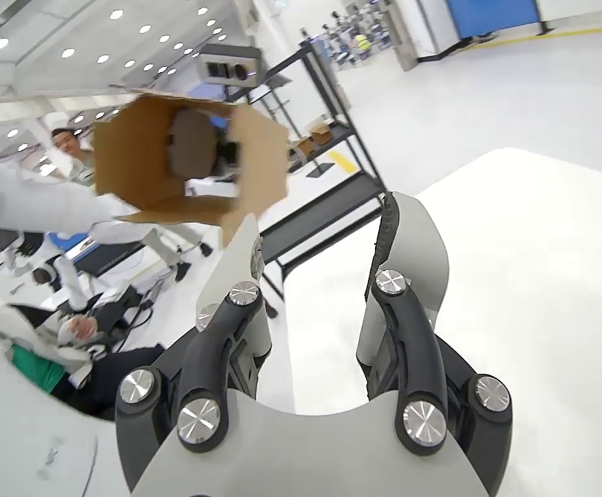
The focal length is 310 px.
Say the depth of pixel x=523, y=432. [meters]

0.3

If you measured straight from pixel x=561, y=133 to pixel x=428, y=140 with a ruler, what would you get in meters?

1.0

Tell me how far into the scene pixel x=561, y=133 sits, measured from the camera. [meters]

1.6

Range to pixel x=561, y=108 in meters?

1.7

